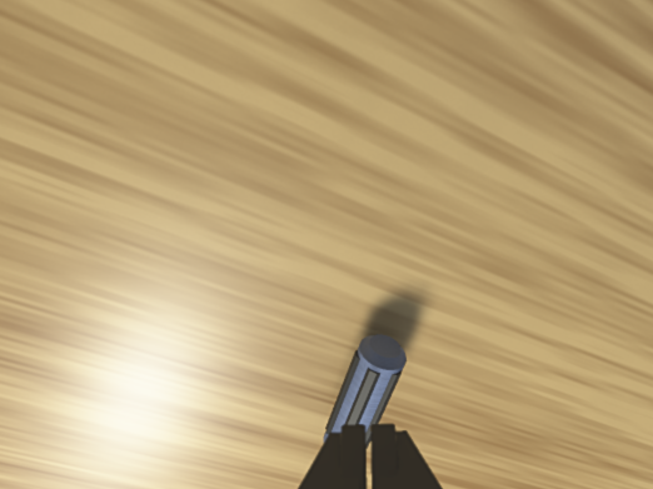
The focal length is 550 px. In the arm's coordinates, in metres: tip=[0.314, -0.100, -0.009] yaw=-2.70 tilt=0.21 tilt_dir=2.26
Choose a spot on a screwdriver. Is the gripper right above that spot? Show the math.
Screwdriver: at (368, 384)
Where the gripper would land: (351, 238)
Offset right in the image ≈ 0.004 m
Offset up in the image ≈ -0.050 m
Image right, in the arm's axes = (cos(yaw), sin(yaw)) = (cos(-2.70), sin(-2.70)) = (-0.904, -0.427)
Image up, in the arm's axes = (-sin(yaw), cos(yaw)) = (0.427, -0.904)
Move = offset right × image right + offset up × image up = 0.004 × (-0.904, -0.427) + (-0.050) × (0.427, -0.904) = (-0.025, 0.043) m
Target = tip + move = (0.314, -0.100) + (-0.025, 0.043) = (0.289, -0.057) m
Distance to move = √((-0.025)² + 0.043²) = 0.050 m
Lined up (within 0.02 m)? 0.050 ≥ 0.02, so no
